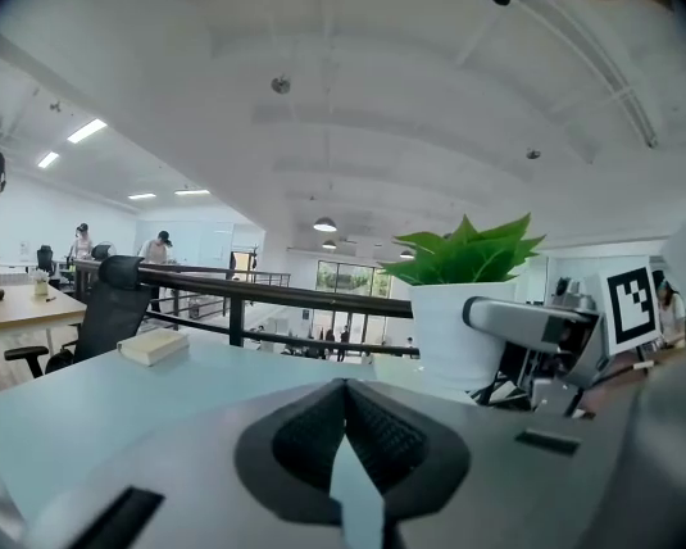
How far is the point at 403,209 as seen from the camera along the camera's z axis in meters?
5.319

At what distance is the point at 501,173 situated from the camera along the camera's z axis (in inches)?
117.22

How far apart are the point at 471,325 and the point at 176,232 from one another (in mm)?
6622

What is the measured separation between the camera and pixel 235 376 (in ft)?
1.598

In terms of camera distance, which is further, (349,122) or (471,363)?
(349,122)

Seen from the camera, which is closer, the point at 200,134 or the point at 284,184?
the point at 200,134

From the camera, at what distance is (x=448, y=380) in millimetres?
162

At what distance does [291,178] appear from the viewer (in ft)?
14.815

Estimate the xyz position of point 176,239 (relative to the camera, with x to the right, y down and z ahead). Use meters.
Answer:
(-4.708, -1.049, 4.434)

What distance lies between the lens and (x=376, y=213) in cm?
574.0

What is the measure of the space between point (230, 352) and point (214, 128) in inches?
116.16

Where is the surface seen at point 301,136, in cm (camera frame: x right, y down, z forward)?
(-75.0, -258.2, 315.9)

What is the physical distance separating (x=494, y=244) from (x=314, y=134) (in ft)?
12.883

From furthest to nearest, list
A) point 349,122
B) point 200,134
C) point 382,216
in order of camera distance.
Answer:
point 382,216
point 349,122
point 200,134

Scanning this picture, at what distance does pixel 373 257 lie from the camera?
7.054 meters

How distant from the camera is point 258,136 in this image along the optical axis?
3053 mm

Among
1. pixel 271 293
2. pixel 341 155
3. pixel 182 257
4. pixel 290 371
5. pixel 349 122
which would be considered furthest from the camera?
pixel 182 257

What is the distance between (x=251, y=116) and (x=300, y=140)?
3.266ft

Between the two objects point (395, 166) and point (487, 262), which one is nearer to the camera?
point (487, 262)

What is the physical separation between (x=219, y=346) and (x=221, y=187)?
2919 millimetres

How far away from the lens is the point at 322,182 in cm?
459.3

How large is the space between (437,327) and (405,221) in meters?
6.353

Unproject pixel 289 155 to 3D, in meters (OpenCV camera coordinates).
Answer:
(-1.133, -2.543, 3.705)
